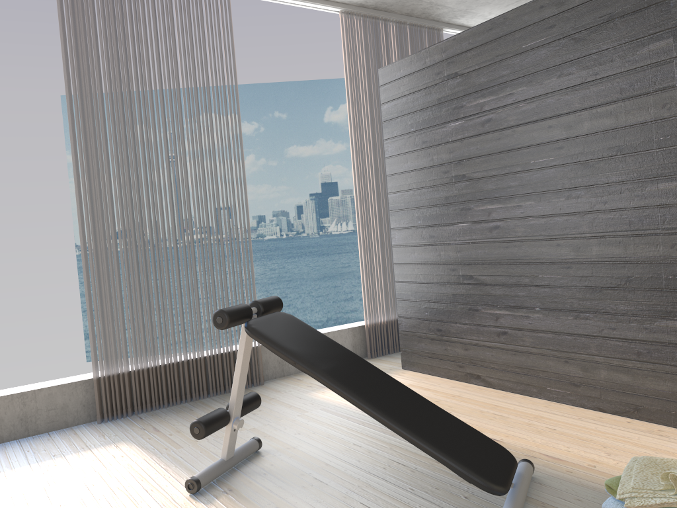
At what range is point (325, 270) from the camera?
110 feet

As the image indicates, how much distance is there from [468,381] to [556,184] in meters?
1.37

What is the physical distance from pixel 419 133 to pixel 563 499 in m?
2.45

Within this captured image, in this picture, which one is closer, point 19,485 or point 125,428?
point 19,485

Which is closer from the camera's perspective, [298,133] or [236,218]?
[236,218]

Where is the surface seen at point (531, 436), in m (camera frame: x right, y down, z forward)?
(0.89, 0.84, 2.71)

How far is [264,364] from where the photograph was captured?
13.8ft

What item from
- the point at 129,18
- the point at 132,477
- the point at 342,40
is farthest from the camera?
the point at 342,40

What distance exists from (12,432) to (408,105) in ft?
10.2

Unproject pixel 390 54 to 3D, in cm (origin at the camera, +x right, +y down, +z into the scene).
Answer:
(43, -164, 481)

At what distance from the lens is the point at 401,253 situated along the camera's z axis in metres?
4.11

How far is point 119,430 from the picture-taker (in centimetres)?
331

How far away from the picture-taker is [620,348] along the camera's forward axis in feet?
9.34

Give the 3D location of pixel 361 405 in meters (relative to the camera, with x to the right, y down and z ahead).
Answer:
(0.08, 0.55, 2.11)

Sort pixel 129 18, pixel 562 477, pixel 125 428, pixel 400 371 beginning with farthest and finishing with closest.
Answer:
pixel 400 371, pixel 129 18, pixel 125 428, pixel 562 477

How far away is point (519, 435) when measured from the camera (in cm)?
273

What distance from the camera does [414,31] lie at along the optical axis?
4974 mm

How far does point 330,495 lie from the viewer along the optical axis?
2272mm

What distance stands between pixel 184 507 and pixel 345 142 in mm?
31931

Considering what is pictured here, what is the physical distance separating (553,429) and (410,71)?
238cm

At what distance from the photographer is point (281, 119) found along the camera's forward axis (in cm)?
3299

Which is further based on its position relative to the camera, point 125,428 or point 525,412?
point 125,428

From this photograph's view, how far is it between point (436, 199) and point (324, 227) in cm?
2964
